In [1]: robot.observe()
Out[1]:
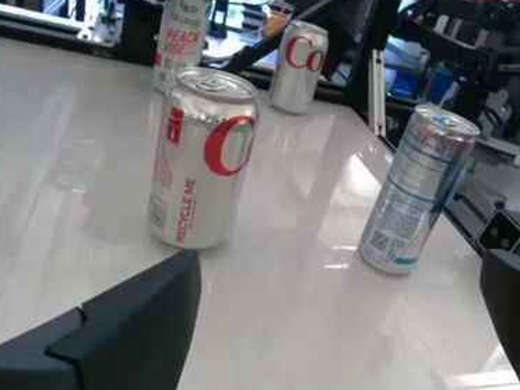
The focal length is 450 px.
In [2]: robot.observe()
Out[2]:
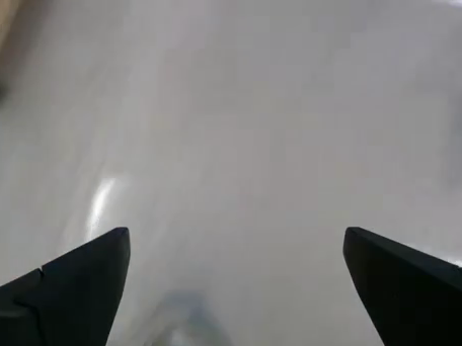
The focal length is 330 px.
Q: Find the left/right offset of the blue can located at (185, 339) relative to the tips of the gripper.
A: Left 3.3 centimeters.
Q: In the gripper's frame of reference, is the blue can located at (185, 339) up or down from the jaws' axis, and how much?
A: Down 20.9 centimeters.
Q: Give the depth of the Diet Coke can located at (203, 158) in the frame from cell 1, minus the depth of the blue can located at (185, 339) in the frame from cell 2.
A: -4.7 centimeters.
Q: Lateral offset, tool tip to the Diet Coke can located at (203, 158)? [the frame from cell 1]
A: Left 7.3 centimeters.
